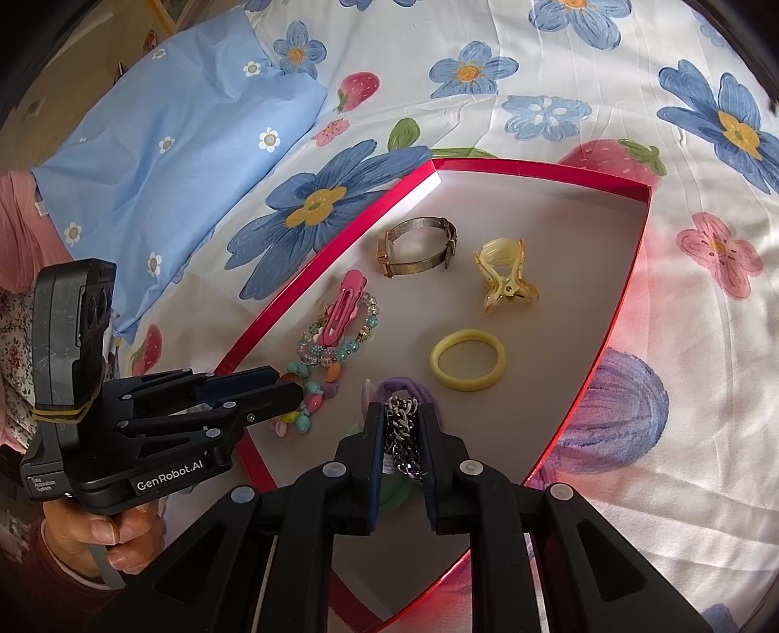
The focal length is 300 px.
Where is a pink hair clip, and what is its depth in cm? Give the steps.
Position in the image: (340, 306)
Edges: (325, 346), (361, 273)
Size in the image = √((361 − 325)² + (346 − 273)²) = 81 px
True size ≈ 5.6 cm
Depth = focal length × true size / size in the image = 300 × 5.6 / 81 = 20.7 cm
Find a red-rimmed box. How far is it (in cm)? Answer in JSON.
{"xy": [340, 243], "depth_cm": 24.1}
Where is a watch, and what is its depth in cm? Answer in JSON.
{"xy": [418, 243], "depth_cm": 22.4}
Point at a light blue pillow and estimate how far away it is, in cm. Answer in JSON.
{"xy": [170, 145], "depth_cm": 43.7}
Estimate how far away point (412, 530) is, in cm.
10.6
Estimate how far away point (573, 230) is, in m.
0.167
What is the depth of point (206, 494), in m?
0.135
